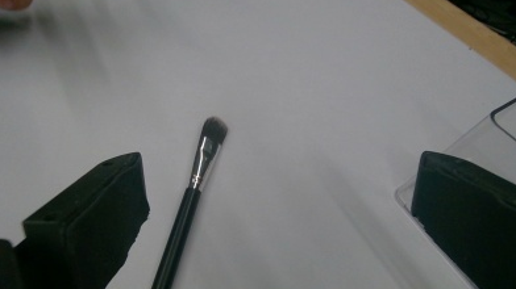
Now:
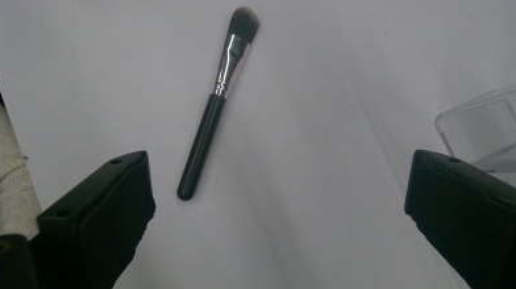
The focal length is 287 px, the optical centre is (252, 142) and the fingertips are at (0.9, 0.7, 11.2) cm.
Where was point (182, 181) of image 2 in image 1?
[156, 279]
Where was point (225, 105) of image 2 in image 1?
[200, 197]
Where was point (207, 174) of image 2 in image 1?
[183, 270]
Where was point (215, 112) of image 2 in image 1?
[190, 204]
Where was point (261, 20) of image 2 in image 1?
[229, 127]
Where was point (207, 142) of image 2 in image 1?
[183, 234]
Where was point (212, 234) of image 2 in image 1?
out of view
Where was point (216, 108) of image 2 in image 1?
[191, 200]
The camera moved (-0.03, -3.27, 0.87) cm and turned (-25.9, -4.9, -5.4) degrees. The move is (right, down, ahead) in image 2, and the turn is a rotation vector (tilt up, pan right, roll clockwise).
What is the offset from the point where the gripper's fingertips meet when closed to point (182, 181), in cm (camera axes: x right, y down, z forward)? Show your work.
In image 1: (156, 279)
Lens distortion: small
Without the rotation = (156, 279) rotated by (25.9, 4.9, 5.4) degrees = (185, 132)
Parallax in y = 132 - 181 = -49 px
Pixels from centre = 132 - 142 = -10 px
Depth = (focal length * move down - pixels from centre * move ahead) / parallax = (287 * (-3.27) - (-10) * 0.87) / (-49) = (-938.49 - (-8.7)) / (-49) = -929.79 / (-49) = 19.0 cm
Right of the camera = (x - centre x) * depth / focal length = (182 - 252) * 19.0 / 287 = -4.6 cm
Down from the camera = (y - centre y) * depth / focal length = (181 - 142) * 19.0 / 287 = 2.6 cm
From the fingertips = (right, down, depth) - fingertips = (-4.6, 2.6, 19.0) - (0.9, 0.7, 11.2) = (-5.5, 1.9, 7.8) cm
Between the fingers? no
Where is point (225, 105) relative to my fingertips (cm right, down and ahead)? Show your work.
In image 1: (200, 197)
Lens distortion: small
Without the rotation = (200, 197) rotated by (25.9, 4.9, 5.4) degrees = (226, 61)
Parallax in y = 61 - 105 = -44 px
Pixels from centre = 61 - 142 = -81 px
Depth = (focal length * move down - pixels from centre * move ahead) / parallax = (287 * (-3.27) - (-81) * 0.87) / (-44) = (-938.49 - (-70.47)) / (-44) = -868.02 / (-44) = 19.7 cm
Right of the camera = (x - centre x) * depth / focal length = (225 - 252) * 19.7 / 287 = -1.9 cm
Down from the camera = (y - centre y) * depth / focal length = (105 - 142) * 19.7 / 287 = -2.5 cm
From the fingertips = (right, down, depth) - fingertips = (-1.9, -2.5, 19.7) - (0.9, 0.7, 11.2) = (-2.8, -3.2, 8.5) cm
Between the fingers? no
